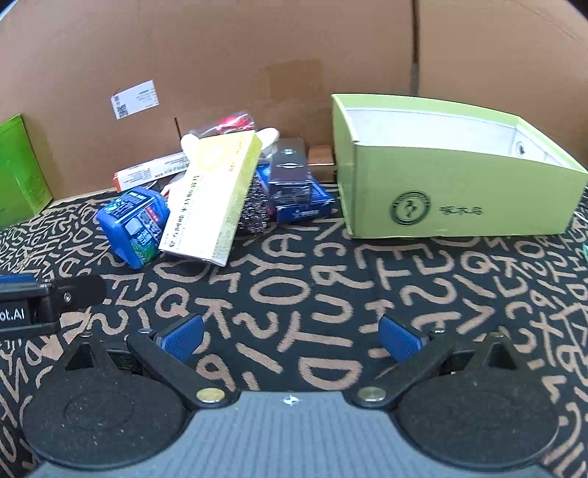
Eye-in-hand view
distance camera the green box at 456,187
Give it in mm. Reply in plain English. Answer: Approximately 183 mm.
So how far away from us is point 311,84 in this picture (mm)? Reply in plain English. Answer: Approximately 305 mm.
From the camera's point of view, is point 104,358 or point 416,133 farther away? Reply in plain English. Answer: Point 416,133 lies farther out.
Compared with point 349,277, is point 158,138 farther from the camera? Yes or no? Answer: yes
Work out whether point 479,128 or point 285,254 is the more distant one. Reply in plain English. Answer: Point 479,128, I'd say.
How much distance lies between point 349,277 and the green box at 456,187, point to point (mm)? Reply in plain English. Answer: Just about 112 mm.
